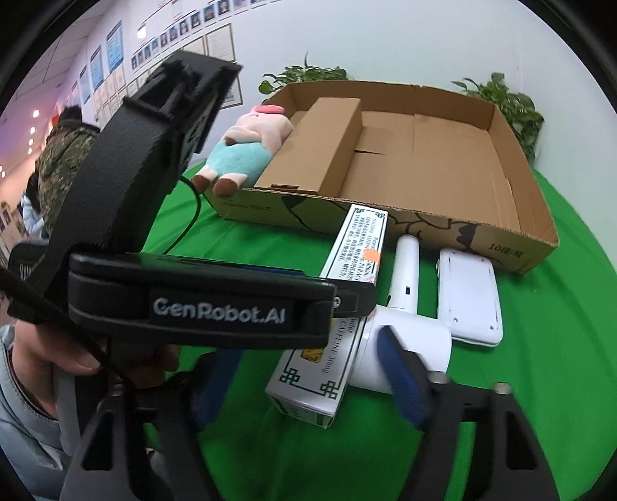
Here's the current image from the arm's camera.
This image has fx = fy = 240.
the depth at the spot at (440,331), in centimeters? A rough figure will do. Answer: 12 cm
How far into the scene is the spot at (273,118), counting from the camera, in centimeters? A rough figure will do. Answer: 28 cm
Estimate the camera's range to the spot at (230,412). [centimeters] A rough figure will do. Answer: 15 cm
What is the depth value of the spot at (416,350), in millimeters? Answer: 119 mm
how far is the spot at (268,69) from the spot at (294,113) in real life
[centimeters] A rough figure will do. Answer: 101 cm
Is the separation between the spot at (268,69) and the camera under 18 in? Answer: nope
